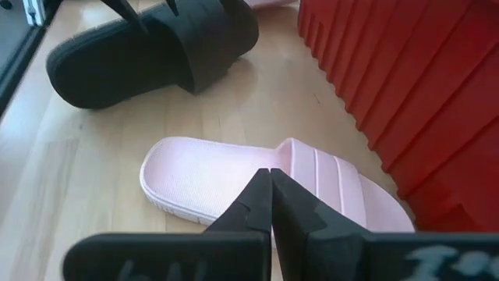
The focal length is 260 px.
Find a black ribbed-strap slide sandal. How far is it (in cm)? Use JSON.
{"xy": [175, 44], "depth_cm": 28.8}
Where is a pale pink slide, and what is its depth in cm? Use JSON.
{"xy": [198, 172], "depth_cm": 24.4}
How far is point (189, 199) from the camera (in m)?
0.227
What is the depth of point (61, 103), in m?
0.324
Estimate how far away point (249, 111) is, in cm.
33.6
